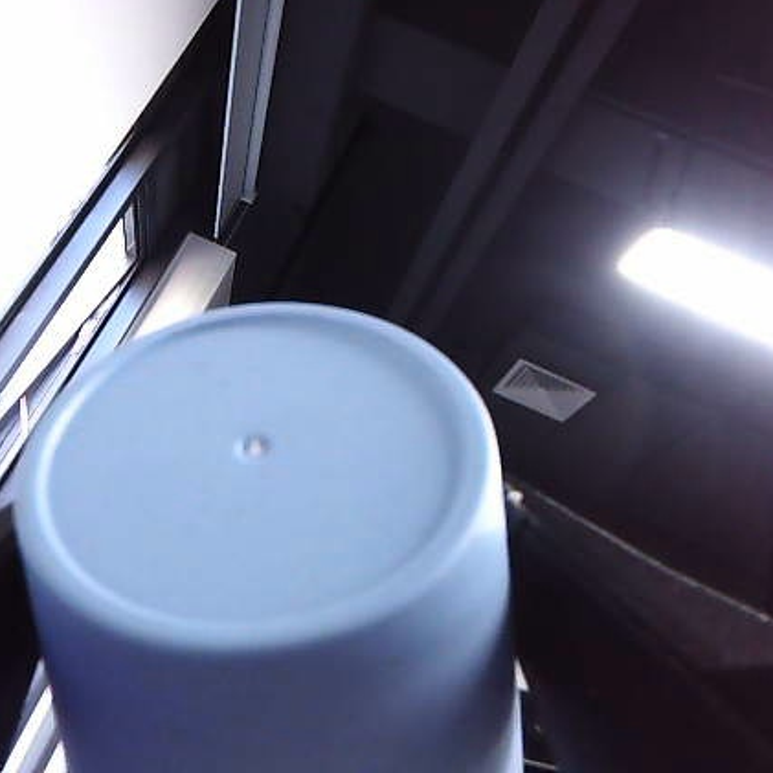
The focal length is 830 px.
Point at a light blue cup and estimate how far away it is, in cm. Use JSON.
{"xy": [263, 520], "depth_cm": 9.2}
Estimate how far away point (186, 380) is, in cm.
11.0
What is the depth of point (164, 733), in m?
0.09
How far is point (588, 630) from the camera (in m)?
0.10
